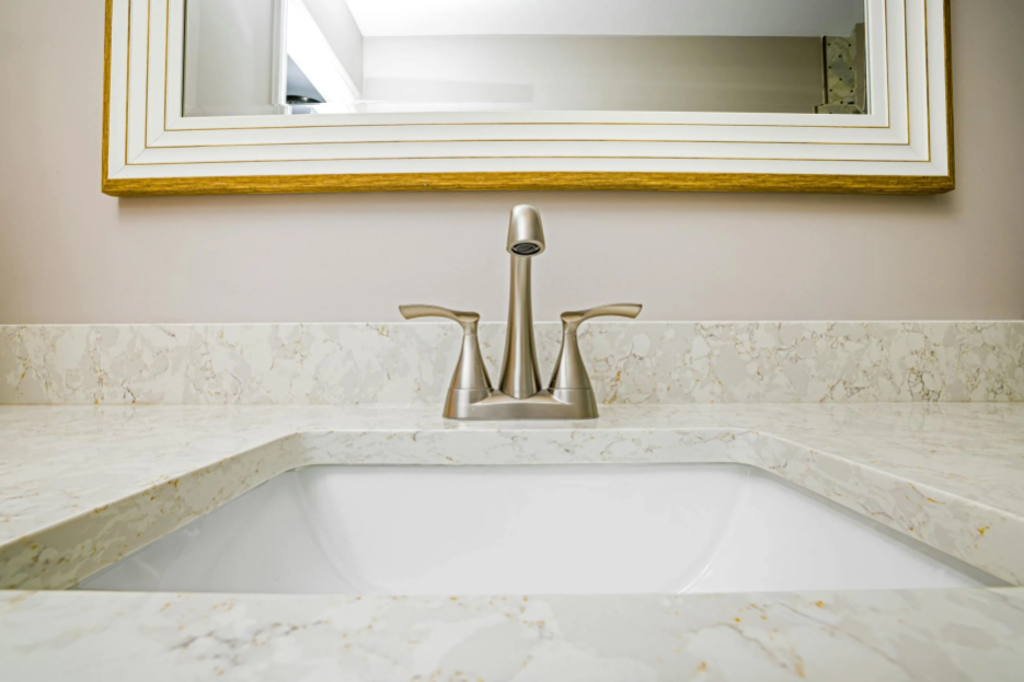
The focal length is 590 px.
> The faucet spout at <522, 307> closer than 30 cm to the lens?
no
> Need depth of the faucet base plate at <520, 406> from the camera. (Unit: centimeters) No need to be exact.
59
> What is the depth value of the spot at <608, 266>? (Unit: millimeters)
743
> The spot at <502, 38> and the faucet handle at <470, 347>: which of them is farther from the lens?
spot at <502, 38>
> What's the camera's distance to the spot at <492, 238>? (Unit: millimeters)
743
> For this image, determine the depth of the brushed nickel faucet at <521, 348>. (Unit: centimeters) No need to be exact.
61
